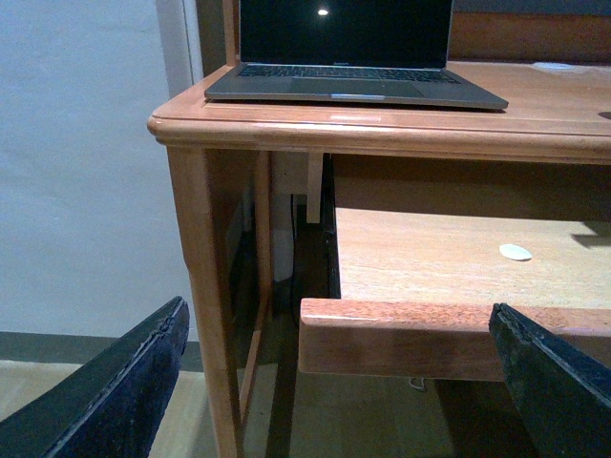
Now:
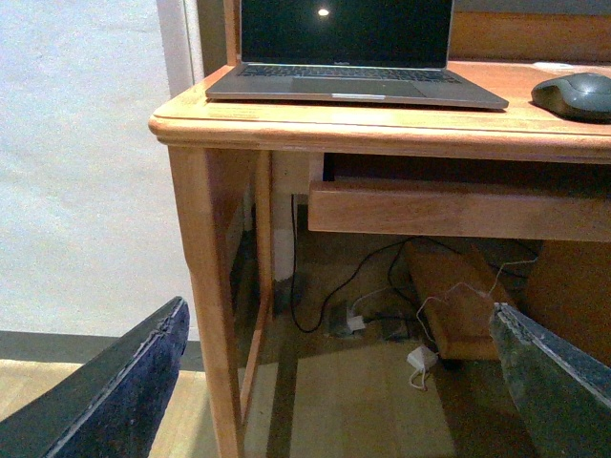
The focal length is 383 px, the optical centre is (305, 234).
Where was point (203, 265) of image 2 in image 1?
[202, 266]
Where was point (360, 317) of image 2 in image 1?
hidden
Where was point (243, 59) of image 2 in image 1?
[243, 59]
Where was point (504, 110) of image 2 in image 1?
[504, 110]
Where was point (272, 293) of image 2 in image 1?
[271, 293]
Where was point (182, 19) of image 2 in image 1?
[181, 19]
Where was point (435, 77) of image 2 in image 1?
[435, 78]
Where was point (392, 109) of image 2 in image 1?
[392, 109]
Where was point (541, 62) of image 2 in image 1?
[541, 62]
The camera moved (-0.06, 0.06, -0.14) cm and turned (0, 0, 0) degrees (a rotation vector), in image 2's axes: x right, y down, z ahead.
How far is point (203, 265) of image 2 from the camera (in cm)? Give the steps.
Match in image 1: (202, 266)
Lens distortion: small
Without the rotation = (202, 266) rotated by (0, 0, 0) degrees = (202, 266)
Shift in x = 202 - 203 = -1 px, too small to triangulate
Depth by eye ~ 42.6 cm
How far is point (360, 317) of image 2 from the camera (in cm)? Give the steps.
Match in image 1: hidden, so can't triangulate
Depth by eye ~ 114.5 cm
